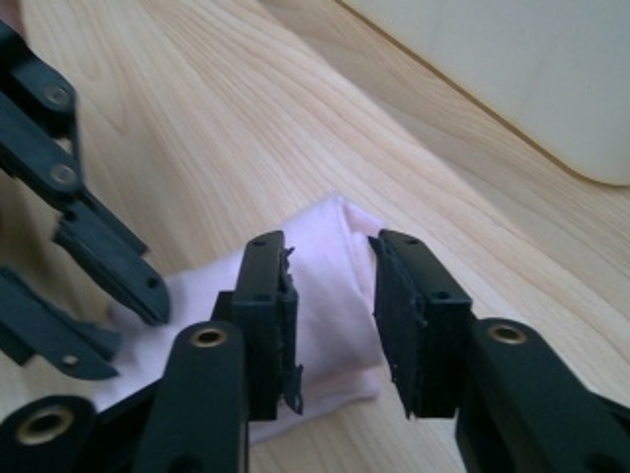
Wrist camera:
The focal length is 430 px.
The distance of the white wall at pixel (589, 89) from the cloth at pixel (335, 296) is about 13.5cm.
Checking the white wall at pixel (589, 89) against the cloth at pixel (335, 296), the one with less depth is the cloth.
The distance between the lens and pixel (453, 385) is 7.4cm.
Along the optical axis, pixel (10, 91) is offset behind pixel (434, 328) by 4.5cm.
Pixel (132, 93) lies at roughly 21.8cm from the camera.
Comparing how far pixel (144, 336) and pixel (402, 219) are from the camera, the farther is pixel (402, 219).
